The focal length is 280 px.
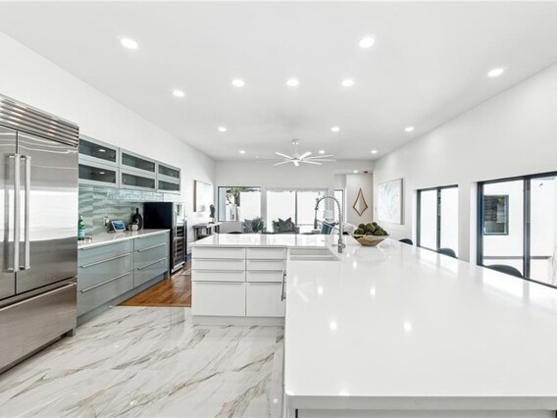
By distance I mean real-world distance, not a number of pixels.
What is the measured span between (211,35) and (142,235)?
282 centimetres

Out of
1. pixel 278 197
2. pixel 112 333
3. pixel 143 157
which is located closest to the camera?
pixel 112 333

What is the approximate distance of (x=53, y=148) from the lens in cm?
238

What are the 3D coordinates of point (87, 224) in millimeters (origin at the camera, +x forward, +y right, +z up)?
(3674, -2448, -195)

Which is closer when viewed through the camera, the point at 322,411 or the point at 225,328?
the point at 322,411

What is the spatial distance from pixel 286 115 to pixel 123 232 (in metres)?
3.05

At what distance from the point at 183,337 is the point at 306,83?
302cm

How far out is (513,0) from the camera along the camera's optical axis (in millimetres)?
1860

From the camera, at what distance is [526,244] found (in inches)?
122

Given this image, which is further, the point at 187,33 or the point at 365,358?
the point at 187,33

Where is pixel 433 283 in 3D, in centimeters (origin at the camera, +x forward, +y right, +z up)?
(135, 78, -37)

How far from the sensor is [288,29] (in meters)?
2.26

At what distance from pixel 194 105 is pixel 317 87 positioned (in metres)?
1.81

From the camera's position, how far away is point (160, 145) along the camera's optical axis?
5.24m

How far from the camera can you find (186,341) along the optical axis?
8.59ft

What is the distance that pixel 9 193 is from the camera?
6.64 feet

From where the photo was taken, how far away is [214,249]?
2.93 m

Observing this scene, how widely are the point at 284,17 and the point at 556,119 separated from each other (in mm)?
2742

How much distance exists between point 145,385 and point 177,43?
2771mm

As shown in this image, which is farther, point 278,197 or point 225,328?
point 278,197

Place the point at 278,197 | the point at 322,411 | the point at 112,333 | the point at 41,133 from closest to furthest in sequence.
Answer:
the point at 322,411
the point at 41,133
the point at 112,333
the point at 278,197

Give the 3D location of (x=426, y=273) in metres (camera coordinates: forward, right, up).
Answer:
(1.56, 0.86, -0.37)

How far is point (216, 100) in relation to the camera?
12.5ft
